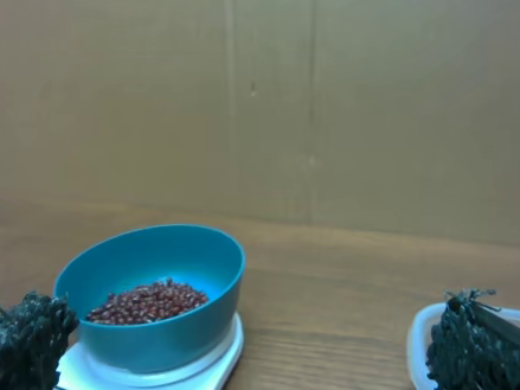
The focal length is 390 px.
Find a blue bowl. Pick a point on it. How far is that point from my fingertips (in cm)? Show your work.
Where the fingertips would meet: at (255, 316), depth ≈ 9.5 cm
Blue bowl: at (192, 254), depth ≈ 41.9 cm
Ahead = object depth - fingertip depth = 41.9 - 9.5 = 32.4 cm
Right of the fingertips ≈ -6.9 cm
Down from the fingertips ≈ 5.2 cm
Distance = √(ahead² + right² + down²) = √(32.4² + (-6.9)² + 5.2²) = 33.5 cm
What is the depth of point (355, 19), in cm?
54.4
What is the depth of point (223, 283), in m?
0.39
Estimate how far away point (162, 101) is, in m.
0.69
